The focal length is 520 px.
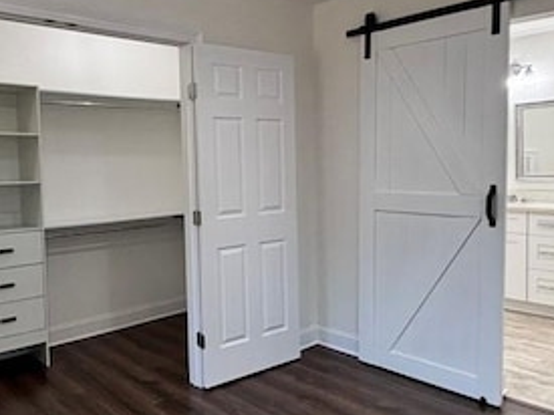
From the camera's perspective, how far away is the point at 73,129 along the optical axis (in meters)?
4.10

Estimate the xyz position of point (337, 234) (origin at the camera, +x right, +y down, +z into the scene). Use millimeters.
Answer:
(430, 197, 3927)

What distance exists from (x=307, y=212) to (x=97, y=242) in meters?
1.78

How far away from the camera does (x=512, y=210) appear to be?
188 inches

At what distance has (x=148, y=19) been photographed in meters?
2.93

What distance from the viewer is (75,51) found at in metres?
4.01

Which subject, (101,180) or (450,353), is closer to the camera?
(450,353)

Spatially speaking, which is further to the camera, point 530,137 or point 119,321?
point 530,137

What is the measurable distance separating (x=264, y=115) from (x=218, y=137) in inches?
16.2

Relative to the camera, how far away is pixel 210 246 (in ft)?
10.6

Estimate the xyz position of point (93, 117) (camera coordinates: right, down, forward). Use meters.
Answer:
(-1.55, -0.75, 4.21)

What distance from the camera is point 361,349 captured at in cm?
375

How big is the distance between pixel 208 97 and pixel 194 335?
150 centimetres

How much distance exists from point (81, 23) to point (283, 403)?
243 centimetres

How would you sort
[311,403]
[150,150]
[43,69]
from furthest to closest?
[150,150], [43,69], [311,403]

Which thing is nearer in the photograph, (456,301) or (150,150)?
(456,301)

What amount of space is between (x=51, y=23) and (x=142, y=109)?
6.18ft

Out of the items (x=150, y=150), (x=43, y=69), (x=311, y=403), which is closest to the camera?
(x=311, y=403)

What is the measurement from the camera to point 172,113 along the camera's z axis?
4.73m

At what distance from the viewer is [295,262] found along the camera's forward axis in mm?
3730

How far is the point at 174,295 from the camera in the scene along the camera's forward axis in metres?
4.84

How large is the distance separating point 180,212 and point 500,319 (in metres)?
2.71

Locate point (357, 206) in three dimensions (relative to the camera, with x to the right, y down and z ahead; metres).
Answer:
(0.55, -0.01, 3.75)
